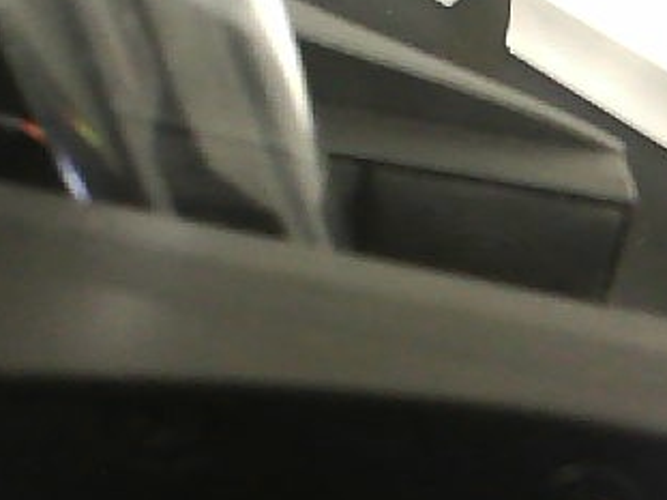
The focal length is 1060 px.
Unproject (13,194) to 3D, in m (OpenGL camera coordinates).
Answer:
(-0.019, 0.003, -0.065)

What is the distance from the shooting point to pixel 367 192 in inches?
4.03

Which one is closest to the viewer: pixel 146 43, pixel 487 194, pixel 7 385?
pixel 7 385

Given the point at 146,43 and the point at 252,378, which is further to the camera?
the point at 146,43

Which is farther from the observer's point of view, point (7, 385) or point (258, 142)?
point (258, 142)

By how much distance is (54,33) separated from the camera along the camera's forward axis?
72 millimetres

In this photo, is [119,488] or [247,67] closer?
[119,488]

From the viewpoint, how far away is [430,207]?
10.2 cm

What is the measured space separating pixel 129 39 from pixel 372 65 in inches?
1.28

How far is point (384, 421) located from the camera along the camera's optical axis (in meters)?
0.05

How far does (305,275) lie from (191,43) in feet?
0.07

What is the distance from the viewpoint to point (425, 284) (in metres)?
0.06

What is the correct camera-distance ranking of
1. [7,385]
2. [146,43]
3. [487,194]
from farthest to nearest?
[487,194] > [146,43] > [7,385]

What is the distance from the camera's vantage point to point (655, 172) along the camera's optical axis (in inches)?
15.67

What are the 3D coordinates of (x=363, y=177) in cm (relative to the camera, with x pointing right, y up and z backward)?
(0.3, 0.7, -10.1)

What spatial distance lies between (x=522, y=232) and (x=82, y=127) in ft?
0.15

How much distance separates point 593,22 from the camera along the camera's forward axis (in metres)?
0.36

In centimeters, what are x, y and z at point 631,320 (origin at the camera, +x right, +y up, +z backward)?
(1.8, -0.4, -6.2)

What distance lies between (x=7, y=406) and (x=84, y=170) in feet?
0.09

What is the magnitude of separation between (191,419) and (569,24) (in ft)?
1.20

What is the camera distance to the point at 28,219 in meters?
0.06

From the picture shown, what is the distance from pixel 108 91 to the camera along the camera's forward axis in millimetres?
73

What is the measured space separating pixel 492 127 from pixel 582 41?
310 mm
